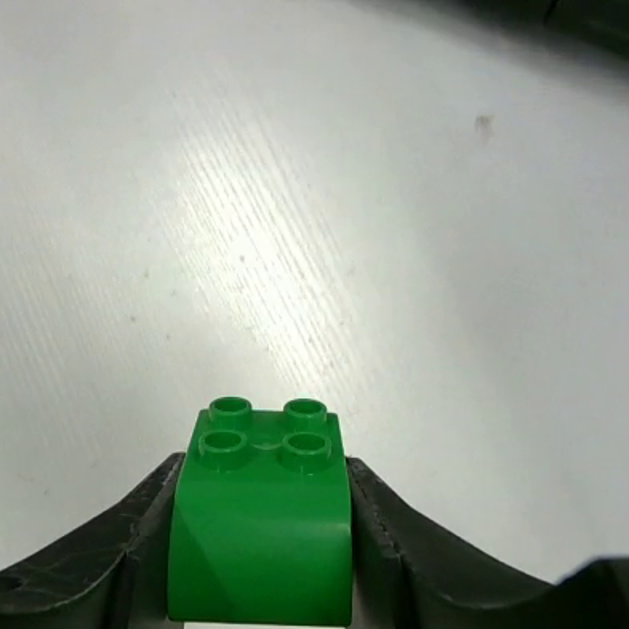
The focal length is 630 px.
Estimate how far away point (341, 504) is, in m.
0.11
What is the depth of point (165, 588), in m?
0.11
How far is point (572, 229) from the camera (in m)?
0.38
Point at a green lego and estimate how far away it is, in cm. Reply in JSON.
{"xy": [260, 535], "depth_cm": 11.0}
